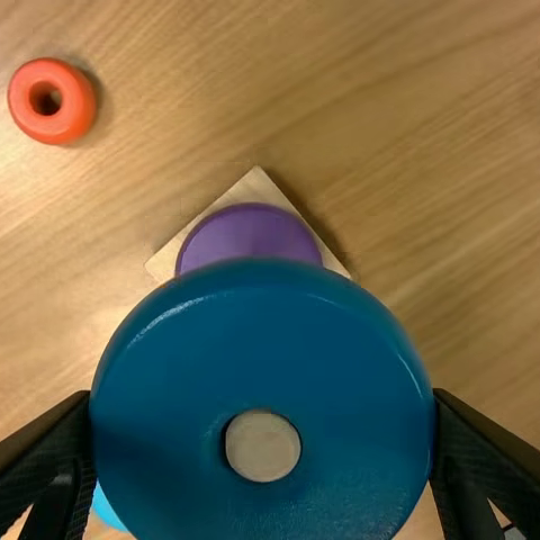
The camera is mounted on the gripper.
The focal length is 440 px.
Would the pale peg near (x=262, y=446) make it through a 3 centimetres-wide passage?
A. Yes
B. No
A. Yes
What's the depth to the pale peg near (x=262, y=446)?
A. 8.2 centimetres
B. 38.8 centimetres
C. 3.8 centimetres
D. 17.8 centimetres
A. 8.2 centimetres
